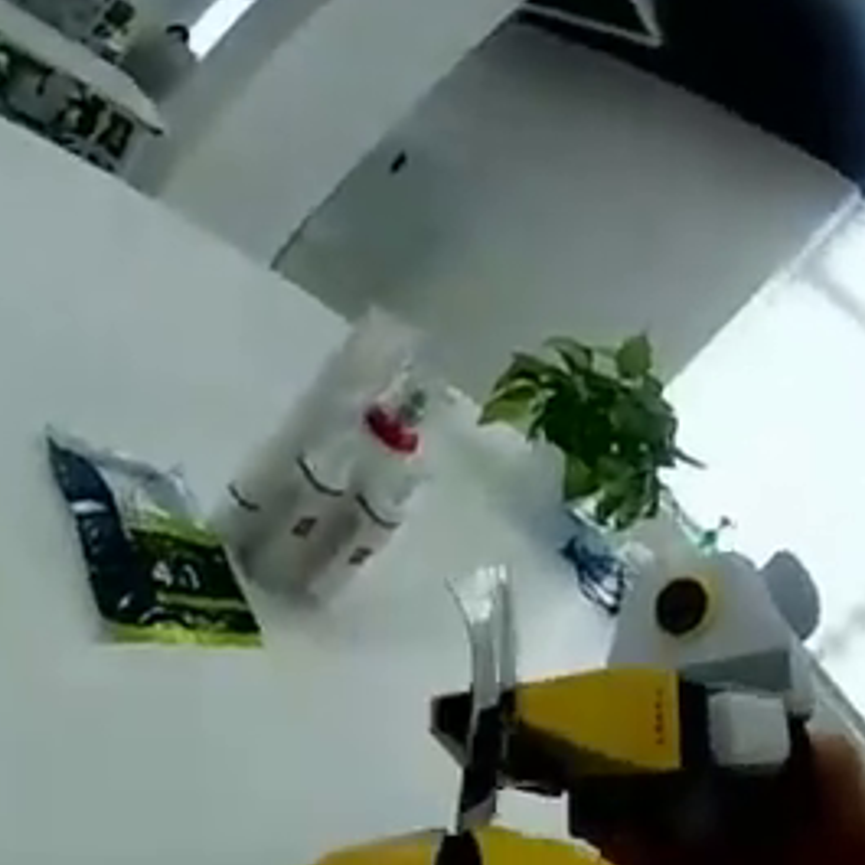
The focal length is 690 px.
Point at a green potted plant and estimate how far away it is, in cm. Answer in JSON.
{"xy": [589, 399], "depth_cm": 116.6}
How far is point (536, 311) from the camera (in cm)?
287.5
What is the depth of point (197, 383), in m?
0.602
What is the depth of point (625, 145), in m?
2.804
